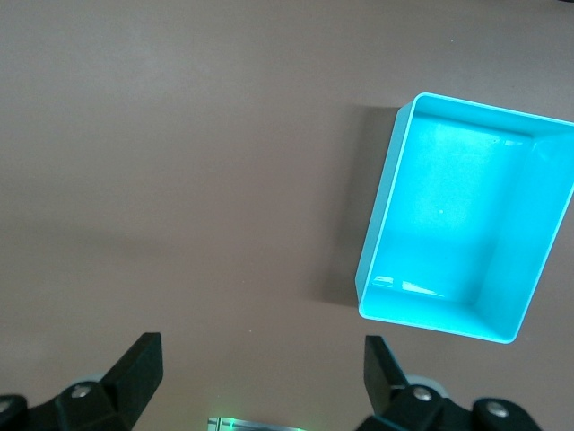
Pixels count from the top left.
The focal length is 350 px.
Give me the depth of point (278, 99). In cm, please. Reply in plain English.
It's 54 cm away.
What's the range from the camera to point (139, 302) (cm)? Reply in plain English.
The depth is 62 cm.
Check whether the distance from the camera to the cyan bin located at (381, 211) exceeds 31 cm. Return a boolean.
True
Point (174, 278) or point (447, 102), farther from camera? Reply in plain English.
Point (174, 278) is farther.
Between point (174, 278) and the cyan bin located at (381, 211), how far is it (cm)? Reply in plain English.
Somewhere around 37 cm.
distance from point (278, 99) to point (532, 238) (cm)? Reply in plain English.
I get 44 cm.
How far from the camera would you say point (39, 297) is (cm)? Reply in plain English.
That's 63 cm.
Tell me the distance from the viewpoint to point (323, 133). In cm, please. Reply in plain English.
The camera is 55 cm from point (323, 133).
